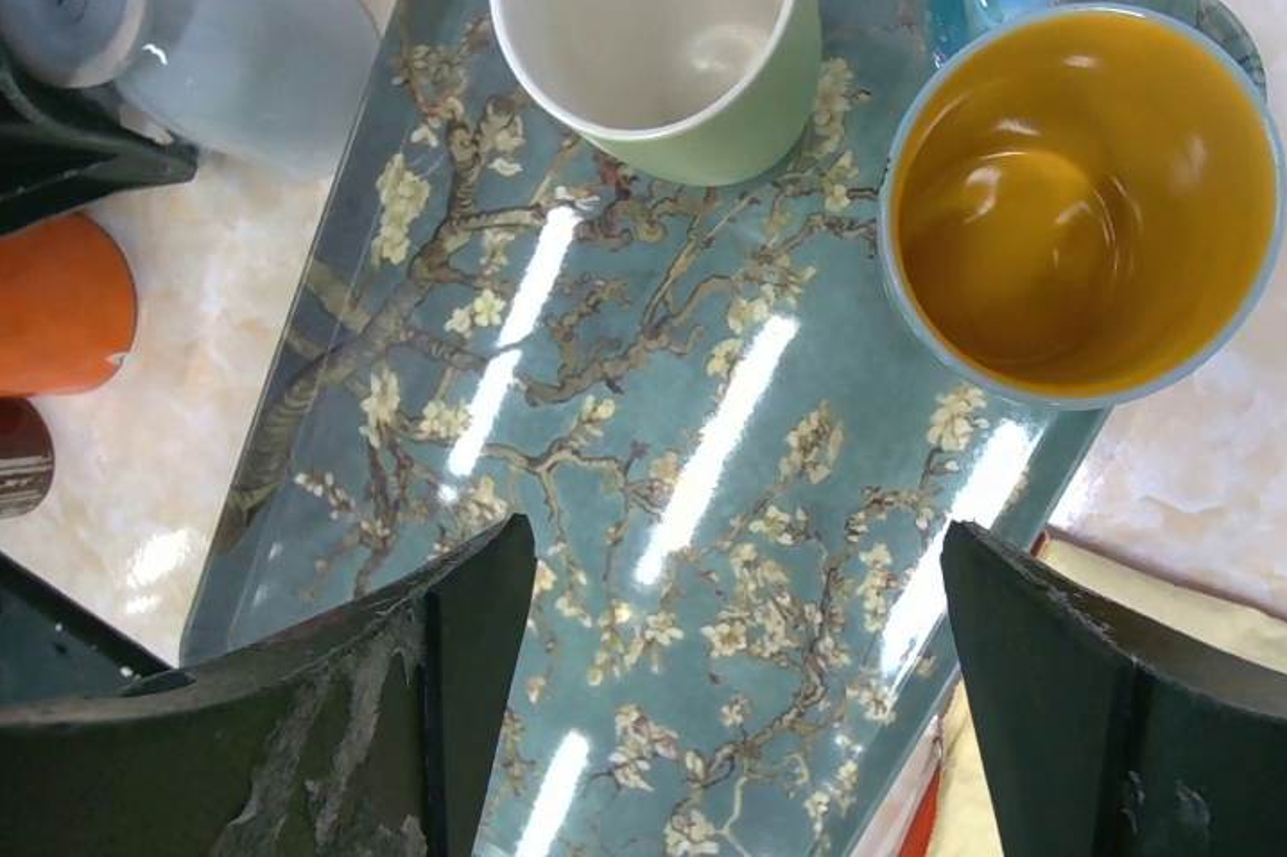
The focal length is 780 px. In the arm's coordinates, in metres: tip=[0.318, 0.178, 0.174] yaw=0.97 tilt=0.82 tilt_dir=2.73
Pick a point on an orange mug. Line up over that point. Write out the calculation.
Orange mug: pixel (63, 273)
Where the gripper would land: (822, 459)
Gap right in the picture ≈ -0.330 m
Gap up in the picture ≈ 0.077 m
Picture right, in the arm's axes = (cos(yaw), sin(yaw)) = (cos(0.97), sin(0.97)) = (0.565, 0.825)
Picture up, in the arm's axes = (-sin(yaw), cos(yaw)) = (-0.825, 0.565)
Move = gap right × picture right + gap up × picture up = -0.330 × (0.565, 0.825) + 0.077 × (-0.825, 0.565) = (-0.250, -0.229) m
Target = tip + move = (0.318, 0.178) + (-0.250, -0.229) = (0.068, -0.051) m
Distance to move = √((-0.250)² + (-0.229)²) = 0.339 m
Already lined up (within 0.02 m)? 0.339 ≥ 0.02, so no
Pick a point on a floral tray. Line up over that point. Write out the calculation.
Floral tray: pixel (603, 350)
Where the gripper would land: (822, 459)
Gap right in the picture ≈ -0.088 m
Gap up in the picture ≈ 0.042 m
Picture right, in the arm's axes = (cos(yaw), sin(yaw)) = (cos(0.97), sin(0.97)) = (0.565, 0.825)
Picture up, in the arm's axes = (-sin(yaw), cos(yaw)) = (-0.825, 0.565)
Move = gap right × picture right + gap up × picture up = -0.088 × (0.565, 0.825) + 0.042 × (-0.825, 0.565) = (-0.084, -0.049) m
Target = tip + move = (0.318, 0.178) + (-0.084, -0.049) = (0.234, 0.129) m
Distance to move = √((-0.084)² + (-0.049)²) = 0.097 m
Already lined up (within 0.02 m)? 0.097 ≥ 0.02, so no
